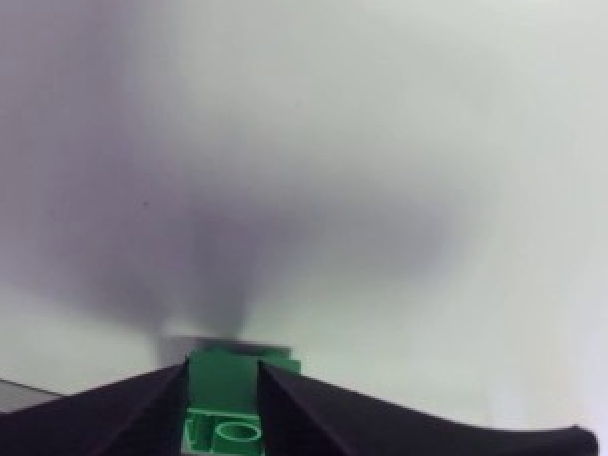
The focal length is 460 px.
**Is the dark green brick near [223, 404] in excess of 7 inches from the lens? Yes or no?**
No.

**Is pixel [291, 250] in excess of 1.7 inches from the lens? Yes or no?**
Yes.

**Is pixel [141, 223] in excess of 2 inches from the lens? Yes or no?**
Yes.

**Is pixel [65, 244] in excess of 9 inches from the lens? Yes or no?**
No.

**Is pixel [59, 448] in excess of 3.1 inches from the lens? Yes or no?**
No.

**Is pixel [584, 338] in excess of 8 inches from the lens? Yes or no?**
No.

